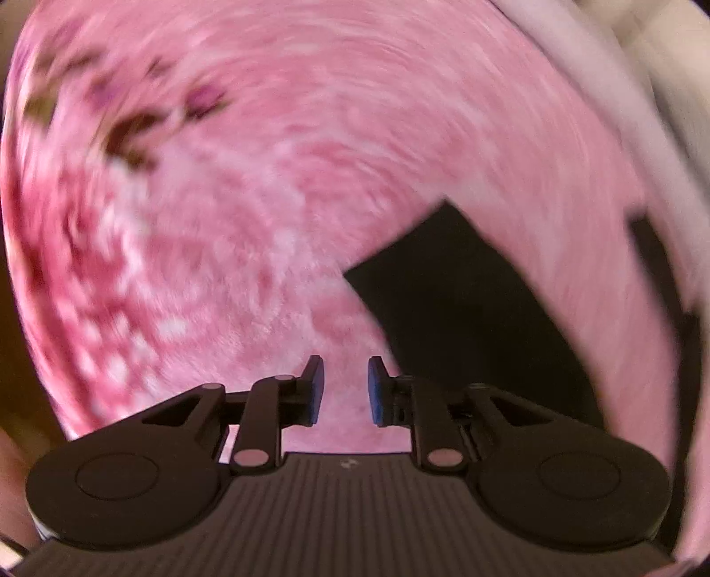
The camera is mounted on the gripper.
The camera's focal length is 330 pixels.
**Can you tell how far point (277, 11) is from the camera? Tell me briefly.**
Looks like 10.5 inches.

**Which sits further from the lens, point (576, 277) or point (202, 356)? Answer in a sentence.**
I'd go with point (576, 277).

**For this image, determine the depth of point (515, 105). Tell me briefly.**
Estimated at 12.4 inches.

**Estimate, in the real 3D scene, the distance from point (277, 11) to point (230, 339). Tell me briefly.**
About 13.4 inches apart.

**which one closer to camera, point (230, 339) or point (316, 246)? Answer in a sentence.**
That would be point (230, 339).

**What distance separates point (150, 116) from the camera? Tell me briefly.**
Somewhere near 7.4 inches.

